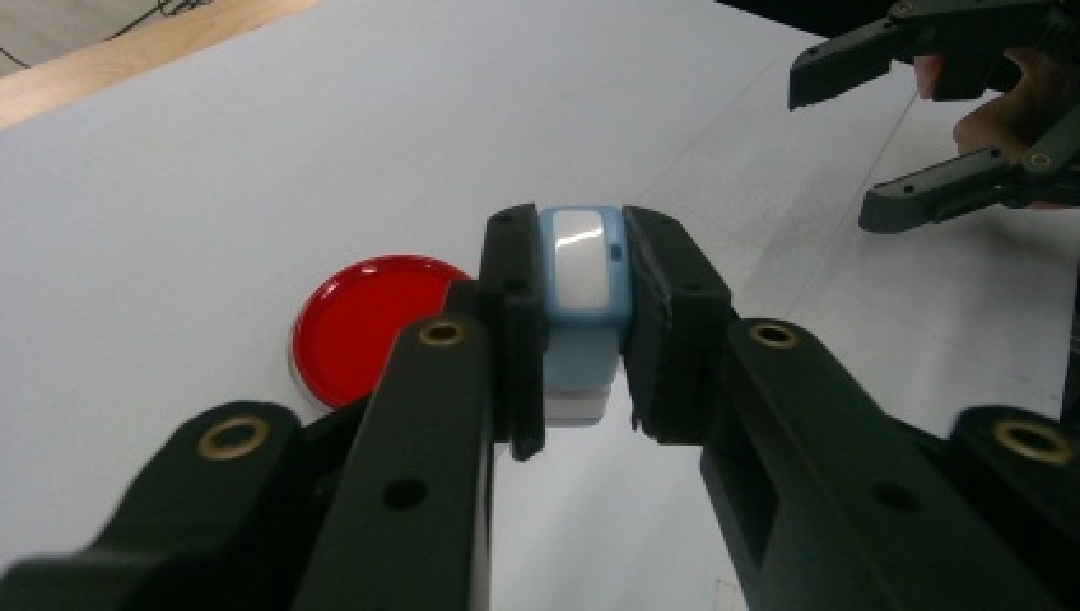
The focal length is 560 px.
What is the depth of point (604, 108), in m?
0.341
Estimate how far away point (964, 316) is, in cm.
25.4
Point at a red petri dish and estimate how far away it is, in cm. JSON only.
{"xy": [388, 291], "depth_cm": 22.7}
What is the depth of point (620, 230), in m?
0.107
